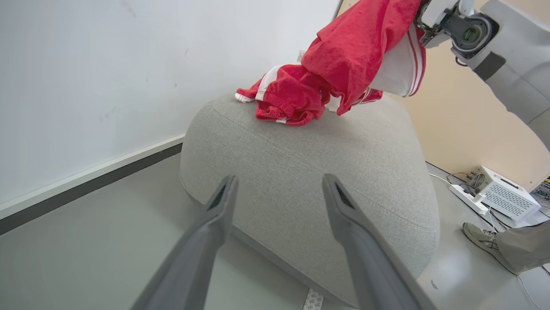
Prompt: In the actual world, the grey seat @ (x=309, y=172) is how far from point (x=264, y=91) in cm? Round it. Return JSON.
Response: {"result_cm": 18}

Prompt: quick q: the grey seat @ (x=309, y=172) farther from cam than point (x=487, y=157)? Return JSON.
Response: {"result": false}

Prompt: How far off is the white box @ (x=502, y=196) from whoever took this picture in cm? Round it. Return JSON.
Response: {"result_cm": 120}

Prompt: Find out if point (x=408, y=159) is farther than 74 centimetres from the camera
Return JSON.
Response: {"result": false}

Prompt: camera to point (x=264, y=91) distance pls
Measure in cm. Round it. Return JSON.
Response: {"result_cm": 40}

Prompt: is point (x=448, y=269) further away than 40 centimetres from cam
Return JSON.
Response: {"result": true}

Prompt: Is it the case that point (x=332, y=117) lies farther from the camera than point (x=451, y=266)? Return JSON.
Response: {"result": false}

